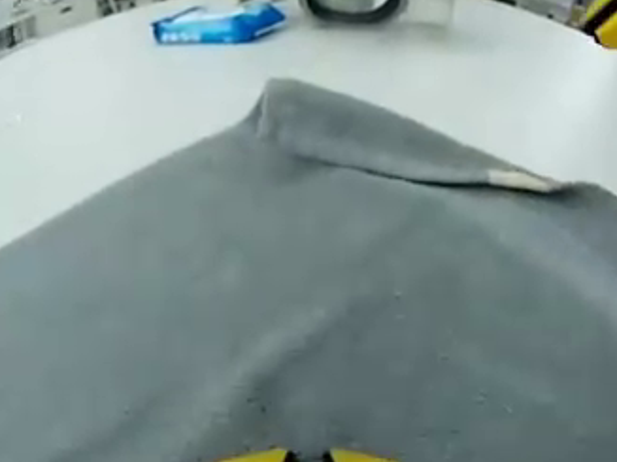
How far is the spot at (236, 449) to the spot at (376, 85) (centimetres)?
Estimated: 32.3 cm.

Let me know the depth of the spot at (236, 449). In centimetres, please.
The depth is 11.3 cm.

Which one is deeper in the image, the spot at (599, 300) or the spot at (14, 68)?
The spot at (14, 68) is the more distant one.

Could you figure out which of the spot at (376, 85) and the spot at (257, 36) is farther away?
The spot at (257, 36) is the more distant one.

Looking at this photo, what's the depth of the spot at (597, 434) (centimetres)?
It's roughly 11.1 cm from the lens.

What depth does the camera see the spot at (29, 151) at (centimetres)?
About 27.6 cm from the camera.

